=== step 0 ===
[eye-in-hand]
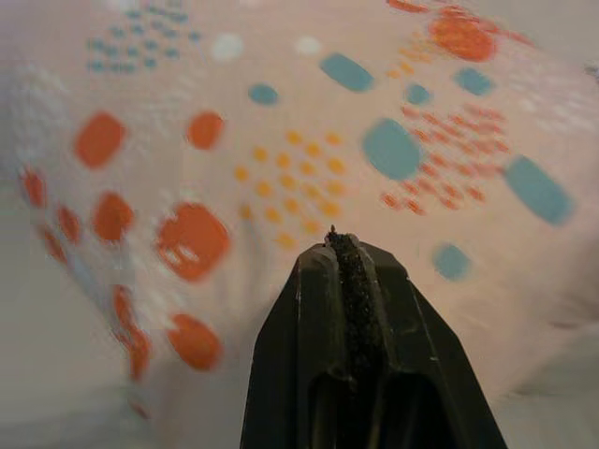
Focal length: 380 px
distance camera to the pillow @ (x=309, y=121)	0.18 meters
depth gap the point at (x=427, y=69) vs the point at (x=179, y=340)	0.03 meters
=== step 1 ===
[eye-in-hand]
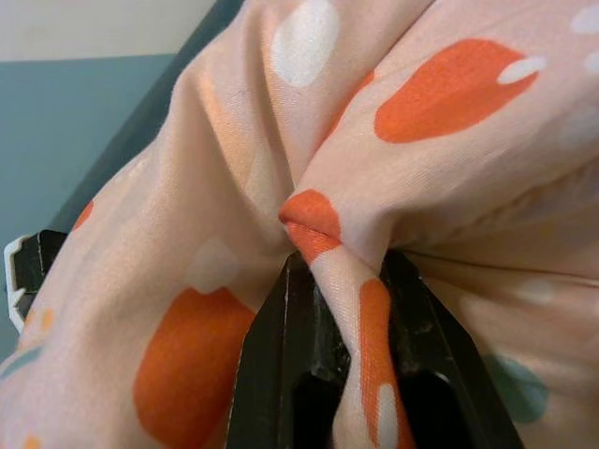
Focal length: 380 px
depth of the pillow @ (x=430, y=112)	0.07 meters
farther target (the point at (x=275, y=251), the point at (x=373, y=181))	the point at (x=275, y=251)
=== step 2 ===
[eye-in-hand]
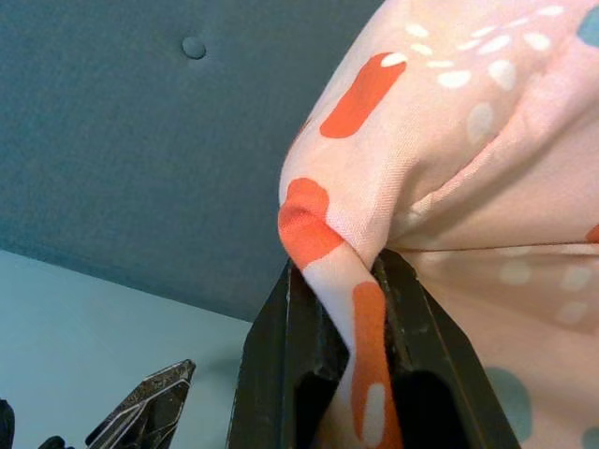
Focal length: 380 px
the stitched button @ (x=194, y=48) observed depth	0.37 meters
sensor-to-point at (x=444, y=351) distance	0.06 meters
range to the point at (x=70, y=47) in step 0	0.21 meters
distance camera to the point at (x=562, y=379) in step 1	0.08 meters
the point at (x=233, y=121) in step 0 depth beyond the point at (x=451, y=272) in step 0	0.03 meters
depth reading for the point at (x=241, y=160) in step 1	0.09 meters
